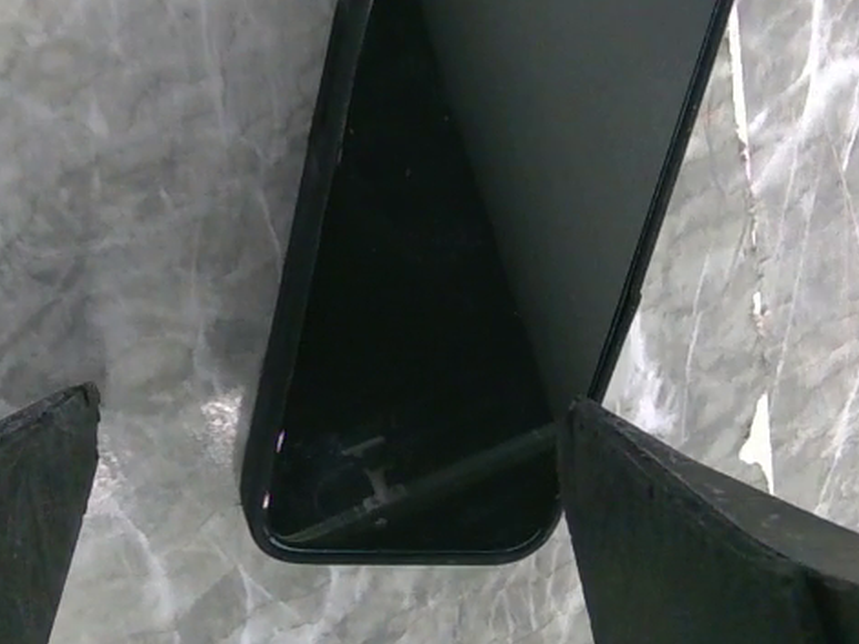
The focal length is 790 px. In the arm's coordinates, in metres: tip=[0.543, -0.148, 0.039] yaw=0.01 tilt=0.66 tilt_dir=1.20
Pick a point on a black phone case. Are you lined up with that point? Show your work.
Black phone case: pixel (464, 203)
Going straight down, the gripper lands at: (317, 394)
Error right in the image ≈ 0.028 m
Error up in the image ≈ 0.037 m
Image right, in the arm's axes = (cos(yaw), sin(yaw)) = (cos(0.01), sin(0.01)) = (1.000, 0.010)
Image up, in the arm's axes = (-sin(yaw), cos(yaw)) = (-0.010, 1.000)
Move = error right × image right + error up × image up = 0.028 × (1.000, 0.010) + 0.037 × (-0.010, 1.000) = (0.028, 0.037) m
Goal = tip + move = (0.543, -0.148) + (0.028, 0.037) = (0.571, -0.111) m
Distance to move = √(0.028² + 0.037²) = 0.046 m
Lined up (within 0.02 m)? 0.046 ≥ 0.02, so no
